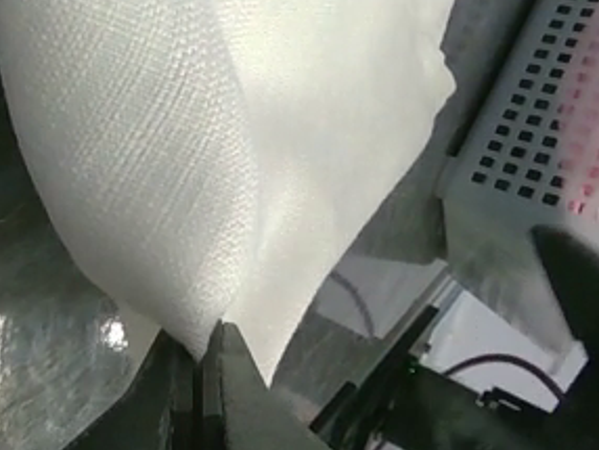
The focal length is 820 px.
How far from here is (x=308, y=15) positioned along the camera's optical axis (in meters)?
0.197

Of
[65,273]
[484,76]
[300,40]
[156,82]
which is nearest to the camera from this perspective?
[156,82]

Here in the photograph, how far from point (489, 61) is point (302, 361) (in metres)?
0.215

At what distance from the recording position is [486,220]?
473 mm

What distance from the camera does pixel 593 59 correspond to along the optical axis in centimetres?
47.7

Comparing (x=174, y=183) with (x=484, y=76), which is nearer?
(x=174, y=183)

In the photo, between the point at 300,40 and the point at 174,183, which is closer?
the point at 174,183

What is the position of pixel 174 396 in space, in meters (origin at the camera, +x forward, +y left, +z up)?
(0.103, 0.016, -0.022)

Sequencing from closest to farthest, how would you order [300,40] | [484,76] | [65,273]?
[65,273] < [300,40] < [484,76]

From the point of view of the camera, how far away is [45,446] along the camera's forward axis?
18.9cm

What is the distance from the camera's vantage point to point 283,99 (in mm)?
198

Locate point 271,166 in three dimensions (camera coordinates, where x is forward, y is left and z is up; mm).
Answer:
(198, 7, 14)

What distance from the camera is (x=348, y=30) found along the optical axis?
0.713 ft

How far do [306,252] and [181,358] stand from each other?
0.099 m

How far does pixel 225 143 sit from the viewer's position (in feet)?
0.438

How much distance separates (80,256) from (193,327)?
0.023 metres

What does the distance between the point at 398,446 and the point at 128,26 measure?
52.4cm

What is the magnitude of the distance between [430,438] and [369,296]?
0.174 meters

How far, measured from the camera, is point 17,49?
0.380 ft

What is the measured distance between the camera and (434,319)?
679 mm

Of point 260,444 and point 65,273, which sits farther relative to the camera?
point 65,273

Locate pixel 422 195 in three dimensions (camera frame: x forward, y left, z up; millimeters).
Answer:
(470, -67, 16)

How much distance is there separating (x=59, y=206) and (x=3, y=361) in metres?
0.045
